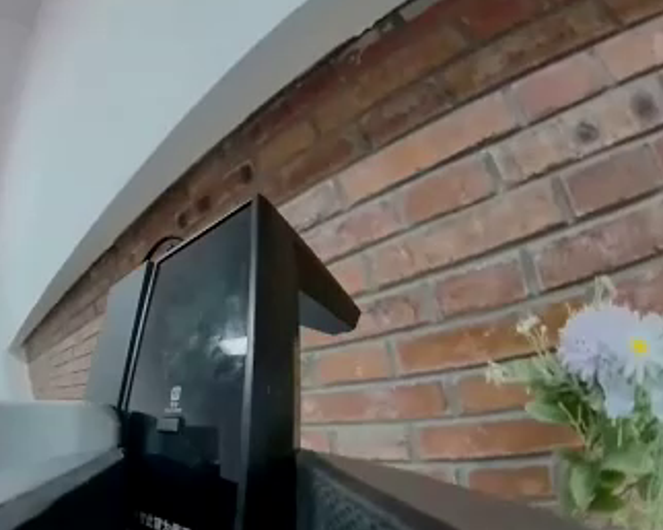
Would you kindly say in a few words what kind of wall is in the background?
A reddish brick wall
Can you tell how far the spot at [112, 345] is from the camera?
about 10.2 centimeters
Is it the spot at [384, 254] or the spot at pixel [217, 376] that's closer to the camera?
the spot at pixel [217, 376]
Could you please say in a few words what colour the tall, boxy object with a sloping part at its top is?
Mostly black
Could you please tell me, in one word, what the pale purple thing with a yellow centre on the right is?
Flower
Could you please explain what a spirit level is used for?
A spirit level is used to check whether a surface is perfectly horizontal or vertical.
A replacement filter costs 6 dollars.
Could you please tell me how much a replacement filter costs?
6 dollars
